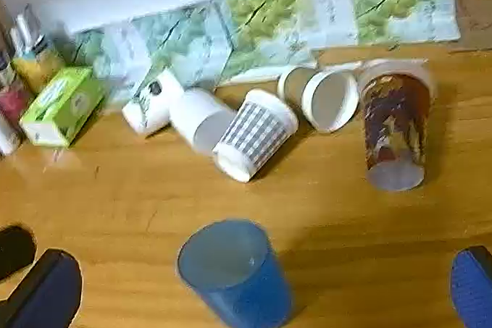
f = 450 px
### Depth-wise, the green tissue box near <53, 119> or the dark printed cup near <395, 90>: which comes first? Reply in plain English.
The dark printed cup sits closer.

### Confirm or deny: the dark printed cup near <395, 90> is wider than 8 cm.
No.

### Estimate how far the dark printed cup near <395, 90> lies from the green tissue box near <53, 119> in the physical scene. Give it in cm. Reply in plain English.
Roughly 48.8 cm.

